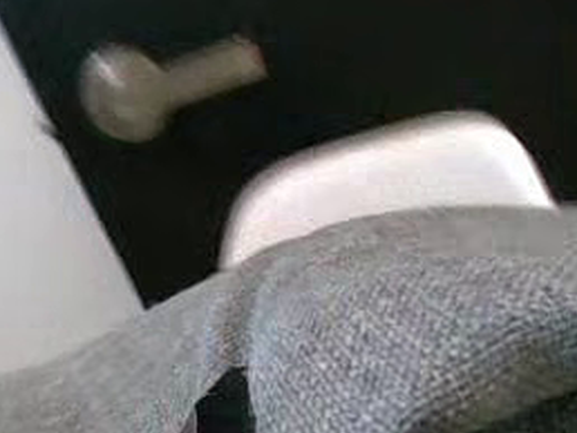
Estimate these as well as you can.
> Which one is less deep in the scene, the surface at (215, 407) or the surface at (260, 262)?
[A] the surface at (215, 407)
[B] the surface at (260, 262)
[A]
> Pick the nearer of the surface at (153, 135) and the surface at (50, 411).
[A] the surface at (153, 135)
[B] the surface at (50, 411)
[B]
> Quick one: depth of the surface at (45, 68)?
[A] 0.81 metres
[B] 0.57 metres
[A]
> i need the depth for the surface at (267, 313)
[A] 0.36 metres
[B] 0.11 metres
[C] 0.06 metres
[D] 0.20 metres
[B]
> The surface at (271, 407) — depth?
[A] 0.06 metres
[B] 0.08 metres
[B]
